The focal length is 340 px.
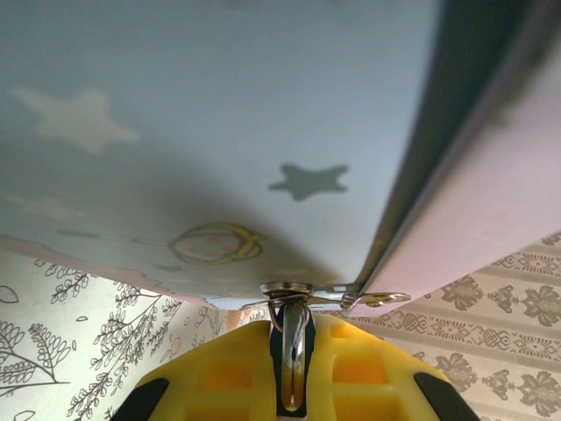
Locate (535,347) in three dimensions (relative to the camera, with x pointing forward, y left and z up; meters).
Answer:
(0.570, -0.424, -0.230)

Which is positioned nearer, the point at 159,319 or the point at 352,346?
the point at 352,346

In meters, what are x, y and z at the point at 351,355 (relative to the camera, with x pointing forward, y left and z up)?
(0.071, -0.014, -0.030)

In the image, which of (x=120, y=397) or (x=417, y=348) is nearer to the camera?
(x=120, y=397)

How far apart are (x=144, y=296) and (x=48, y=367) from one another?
4.6 centimetres

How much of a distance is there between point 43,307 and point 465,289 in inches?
25.83

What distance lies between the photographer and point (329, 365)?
0.068 meters

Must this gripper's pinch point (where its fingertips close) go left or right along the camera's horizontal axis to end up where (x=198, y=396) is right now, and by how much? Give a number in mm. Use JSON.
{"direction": "left", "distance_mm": 16}

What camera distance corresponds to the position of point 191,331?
0.632 ft

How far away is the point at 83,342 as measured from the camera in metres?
0.110

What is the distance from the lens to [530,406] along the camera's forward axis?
55.3 cm

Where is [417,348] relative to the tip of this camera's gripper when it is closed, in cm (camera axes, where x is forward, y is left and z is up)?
(50.2, -23.4, -20.7)

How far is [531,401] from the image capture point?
55.4cm

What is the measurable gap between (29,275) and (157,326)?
0.077 m

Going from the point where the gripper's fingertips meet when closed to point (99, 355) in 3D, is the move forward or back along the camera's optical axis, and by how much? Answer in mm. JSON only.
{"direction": "forward", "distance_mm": 25}

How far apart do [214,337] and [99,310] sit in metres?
0.130

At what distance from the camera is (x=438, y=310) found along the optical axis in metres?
0.605

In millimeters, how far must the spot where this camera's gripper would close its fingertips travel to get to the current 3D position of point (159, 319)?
86

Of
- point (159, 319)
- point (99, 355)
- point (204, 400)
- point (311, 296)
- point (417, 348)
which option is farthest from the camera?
point (417, 348)

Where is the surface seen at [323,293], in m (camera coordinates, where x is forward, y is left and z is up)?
(0.085, -0.010, -0.021)

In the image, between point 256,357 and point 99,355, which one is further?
point 99,355

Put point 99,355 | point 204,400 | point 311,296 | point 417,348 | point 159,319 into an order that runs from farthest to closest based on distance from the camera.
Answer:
point 417,348 > point 159,319 > point 99,355 > point 311,296 > point 204,400

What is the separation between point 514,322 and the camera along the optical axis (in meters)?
0.583

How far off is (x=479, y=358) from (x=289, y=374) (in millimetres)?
647

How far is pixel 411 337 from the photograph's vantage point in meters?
0.601

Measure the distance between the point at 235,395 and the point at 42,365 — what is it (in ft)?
0.233

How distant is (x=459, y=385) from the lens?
574 mm
